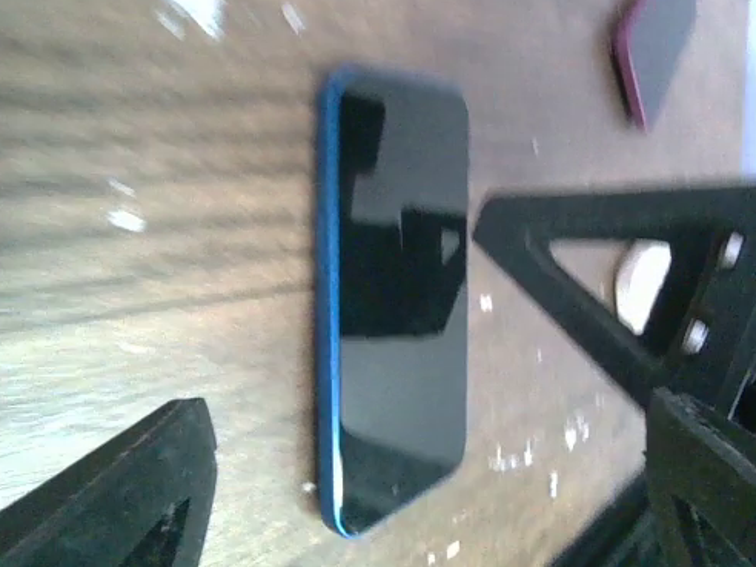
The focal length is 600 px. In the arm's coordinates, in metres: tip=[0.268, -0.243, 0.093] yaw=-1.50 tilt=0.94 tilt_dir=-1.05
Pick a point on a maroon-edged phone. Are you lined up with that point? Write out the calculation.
Maroon-edged phone: at (653, 29)
Going straight down, the gripper lands at: (164, 340)
Offset right in the image ≈ 0.312 m
Offset up in the image ≈ 0.124 m
Image right, in the arm's axes = (cos(yaw), sin(yaw)) = (cos(-1.50), sin(-1.50)) = (0.071, -0.997)
Image up, in the arm's axes = (-sin(yaw), cos(yaw)) = (0.997, 0.071)
Move = offset right * image right + offset up * image up = 0.312 * (0.071, -0.997) + 0.124 * (0.997, 0.071) = (0.146, -0.302) m
Goal = tip + move = (0.268, -0.243) + (0.146, -0.302) = (0.414, -0.545) m
Length of the move = sqrt(0.146^2 + (-0.302)^2) = 0.335 m
Lined up (within 0.02 m)? 0.335 >= 0.02, so no
